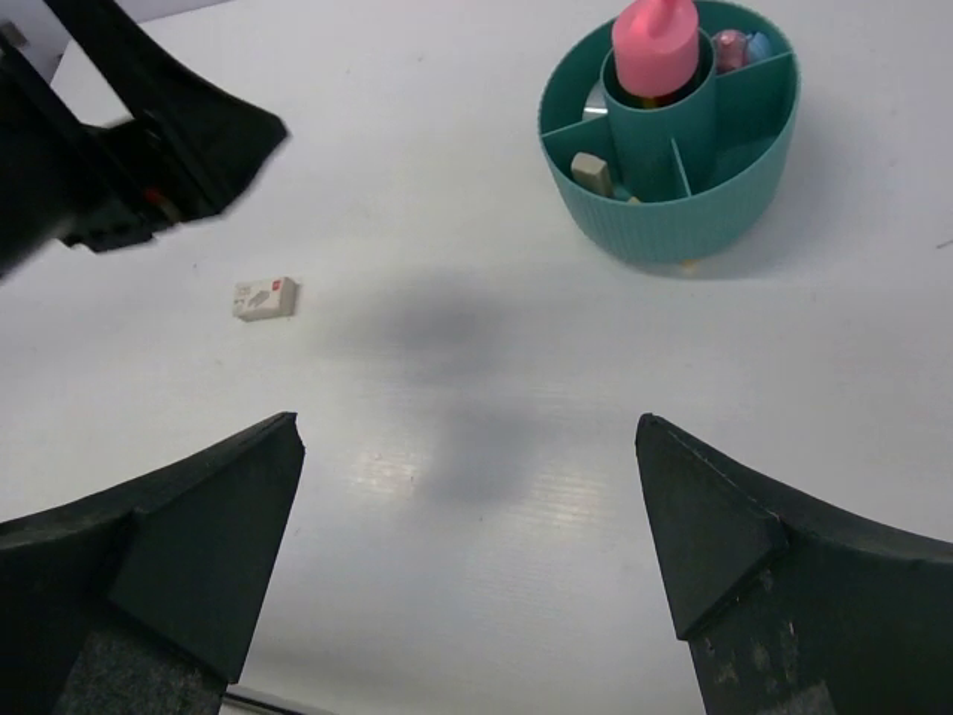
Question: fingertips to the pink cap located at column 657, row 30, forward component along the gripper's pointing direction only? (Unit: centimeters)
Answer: 21.9 cm.

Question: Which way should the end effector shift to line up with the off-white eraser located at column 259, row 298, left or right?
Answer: Left.

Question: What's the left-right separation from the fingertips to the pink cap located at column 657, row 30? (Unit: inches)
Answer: Right 3.4 in.

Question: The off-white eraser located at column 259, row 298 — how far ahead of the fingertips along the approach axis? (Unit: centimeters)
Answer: 27.7 cm.

